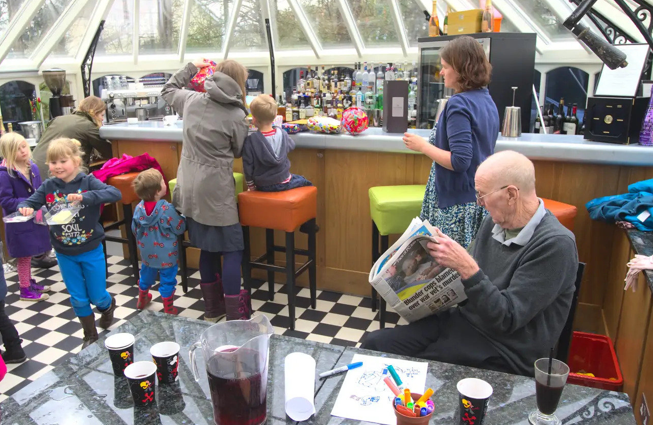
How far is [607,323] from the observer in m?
3.37

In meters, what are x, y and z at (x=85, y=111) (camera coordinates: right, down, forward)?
(-2.17, -0.91, 4.66)

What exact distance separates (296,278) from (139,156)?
164 cm

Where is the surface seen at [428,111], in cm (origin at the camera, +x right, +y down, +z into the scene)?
(108, -109, 576)

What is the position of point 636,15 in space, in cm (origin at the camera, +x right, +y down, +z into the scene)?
(163, -103, 287)

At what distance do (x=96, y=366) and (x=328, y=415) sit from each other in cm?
82

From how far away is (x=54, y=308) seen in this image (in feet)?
13.1

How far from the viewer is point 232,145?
3.52 metres

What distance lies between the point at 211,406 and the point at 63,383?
19.6 inches

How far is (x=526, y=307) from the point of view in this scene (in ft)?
6.42

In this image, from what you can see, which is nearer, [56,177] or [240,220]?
[56,177]

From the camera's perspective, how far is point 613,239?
3389mm

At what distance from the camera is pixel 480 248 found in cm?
229

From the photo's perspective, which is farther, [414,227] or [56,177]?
[56,177]

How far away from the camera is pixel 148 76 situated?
23.3ft

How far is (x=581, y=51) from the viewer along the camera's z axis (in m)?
7.21

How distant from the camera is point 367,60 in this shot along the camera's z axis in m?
9.73

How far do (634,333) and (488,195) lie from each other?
115 cm

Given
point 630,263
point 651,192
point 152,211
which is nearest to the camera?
point 630,263

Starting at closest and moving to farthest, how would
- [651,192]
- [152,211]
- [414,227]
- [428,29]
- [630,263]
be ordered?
1. [414,227]
2. [630,263]
3. [651,192]
4. [152,211]
5. [428,29]

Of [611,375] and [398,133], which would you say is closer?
[611,375]

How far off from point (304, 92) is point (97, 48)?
15.8 feet

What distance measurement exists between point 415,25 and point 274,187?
247 inches
